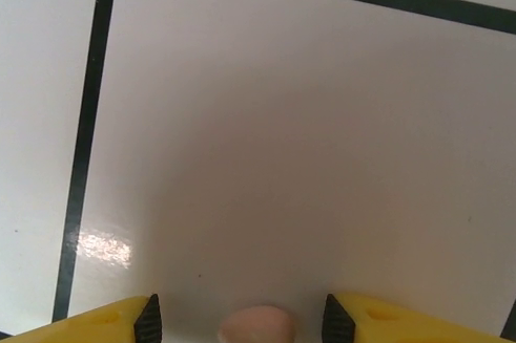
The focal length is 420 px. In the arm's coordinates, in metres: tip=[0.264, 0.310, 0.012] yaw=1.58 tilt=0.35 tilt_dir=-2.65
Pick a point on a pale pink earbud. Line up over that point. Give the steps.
Pale pink earbud: at (258, 336)
Spot straight below the gripper: (243, 315)
Offset right in the image ≈ 0.004 m
Offset up in the image ≈ -0.003 m
Image right, in the arm's axes = (cos(yaw), sin(yaw)) = (cos(1.58), sin(1.58)) = (-0.009, 1.000)
Image up, in the arm's axes = (-sin(yaw), cos(yaw)) = (-1.000, -0.009)
Move = offset right · image right + offset up · image up = 0.004 · (-0.009, 1.000) + (-0.003) · (-1.000, -0.009) = (0.003, 0.004) m
Goal = tip + move = (0.264, 0.310) + (0.003, 0.004) = (0.267, 0.314) m
Length of the move = √(0.003² + 0.004²) = 0.005 m
Lined up to begin with (within 0.02 m)? 0.005 < 0.02, so yes
